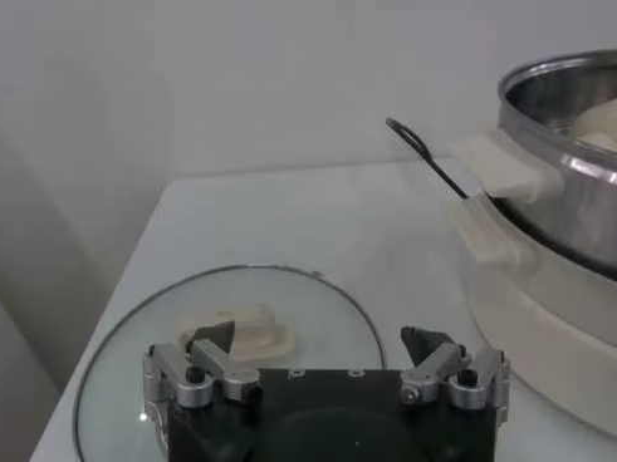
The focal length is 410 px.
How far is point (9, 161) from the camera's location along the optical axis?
66.0 cm

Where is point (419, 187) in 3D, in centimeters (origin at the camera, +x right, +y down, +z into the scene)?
(17.0, -6.7, 64.2)

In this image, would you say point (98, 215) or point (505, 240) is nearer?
point (505, 240)

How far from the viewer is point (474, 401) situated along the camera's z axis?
0.15m

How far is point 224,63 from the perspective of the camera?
60.5cm

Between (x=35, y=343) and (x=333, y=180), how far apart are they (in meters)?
0.77

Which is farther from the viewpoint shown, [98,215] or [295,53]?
[98,215]

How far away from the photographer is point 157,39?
1.903ft

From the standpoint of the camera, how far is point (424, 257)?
0.51 meters

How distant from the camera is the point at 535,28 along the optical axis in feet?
1.97

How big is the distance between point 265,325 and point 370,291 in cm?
15.9

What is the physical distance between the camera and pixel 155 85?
0.61 m

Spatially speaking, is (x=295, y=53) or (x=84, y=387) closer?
(x=84, y=387)

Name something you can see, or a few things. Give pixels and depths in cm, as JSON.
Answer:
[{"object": "steamer", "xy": [597, 214], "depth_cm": 25.5}]

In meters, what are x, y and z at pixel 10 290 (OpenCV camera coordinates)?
(-0.603, 0.121, 0.813)

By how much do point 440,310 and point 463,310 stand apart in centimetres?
2.3

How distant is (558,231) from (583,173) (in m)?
0.04

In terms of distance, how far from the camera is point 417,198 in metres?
0.62
